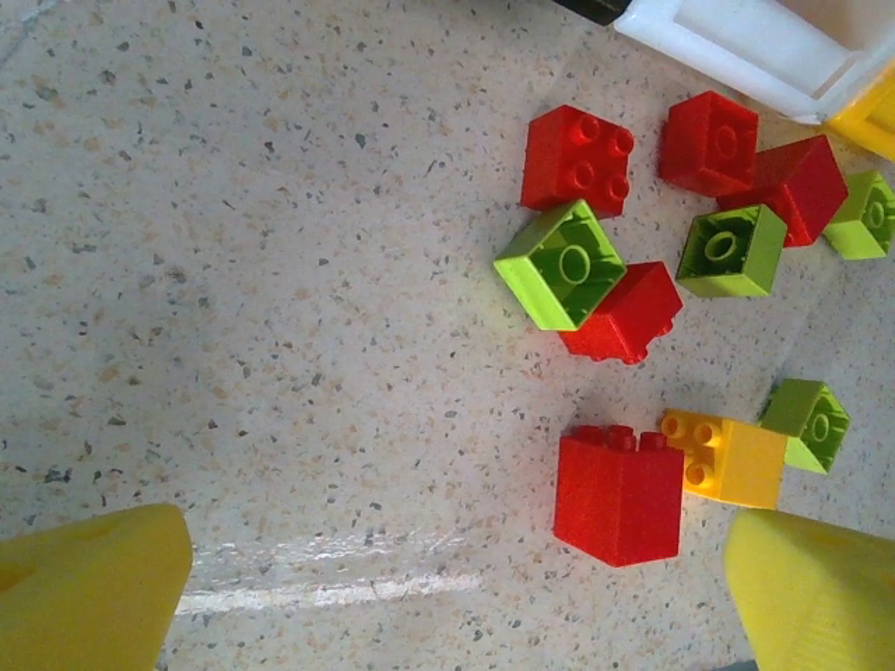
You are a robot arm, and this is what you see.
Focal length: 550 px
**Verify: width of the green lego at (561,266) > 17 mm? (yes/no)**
yes

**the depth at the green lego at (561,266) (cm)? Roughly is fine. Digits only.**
18

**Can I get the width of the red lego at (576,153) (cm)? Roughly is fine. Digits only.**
4

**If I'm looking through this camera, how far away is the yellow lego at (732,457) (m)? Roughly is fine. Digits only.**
0.21

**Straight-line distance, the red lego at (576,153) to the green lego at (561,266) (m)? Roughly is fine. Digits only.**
0.04

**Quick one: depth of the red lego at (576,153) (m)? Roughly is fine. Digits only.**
0.18

